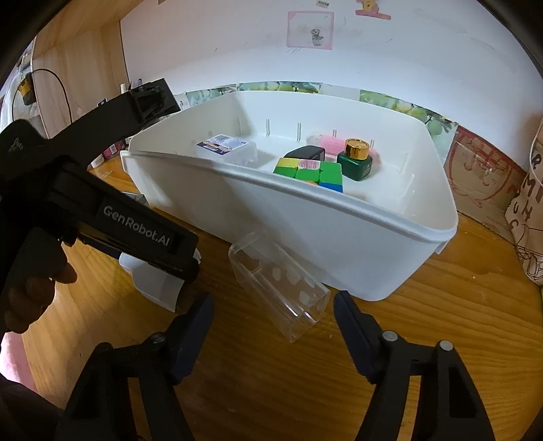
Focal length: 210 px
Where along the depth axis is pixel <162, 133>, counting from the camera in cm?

22.4 centimeters

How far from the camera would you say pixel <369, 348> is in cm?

6.7 centimeters

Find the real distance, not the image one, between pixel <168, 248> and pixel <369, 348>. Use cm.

10.7 centimeters

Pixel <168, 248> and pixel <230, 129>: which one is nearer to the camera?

pixel <168, 248>

